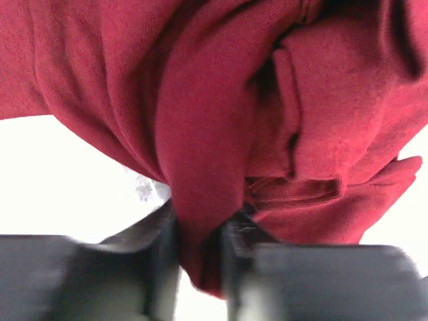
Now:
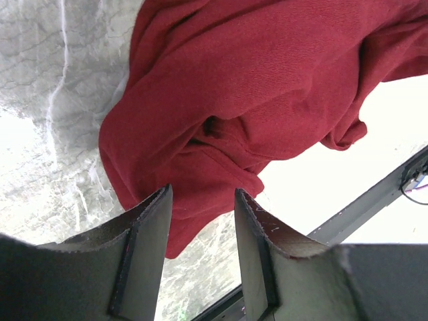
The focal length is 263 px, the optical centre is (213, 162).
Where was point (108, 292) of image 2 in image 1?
on the gripper
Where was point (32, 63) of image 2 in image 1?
out of view
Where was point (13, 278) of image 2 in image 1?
on the gripper
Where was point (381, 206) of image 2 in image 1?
out of view
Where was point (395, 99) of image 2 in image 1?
out of view
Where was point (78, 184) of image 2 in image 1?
out of view
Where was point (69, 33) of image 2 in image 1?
out of view
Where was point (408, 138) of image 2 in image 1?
out of view
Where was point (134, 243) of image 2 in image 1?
on the gripper
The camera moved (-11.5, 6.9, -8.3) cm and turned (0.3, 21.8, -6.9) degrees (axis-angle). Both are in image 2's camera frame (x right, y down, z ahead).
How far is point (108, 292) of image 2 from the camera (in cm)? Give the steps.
In image 1: it moves with the camera, so can't triangulate
Depth by eye ≈ 6.3 cm
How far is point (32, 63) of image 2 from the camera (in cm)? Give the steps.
In image 1: out of view, so can't triangulate
Depth by eye ≈ 12.7 cm
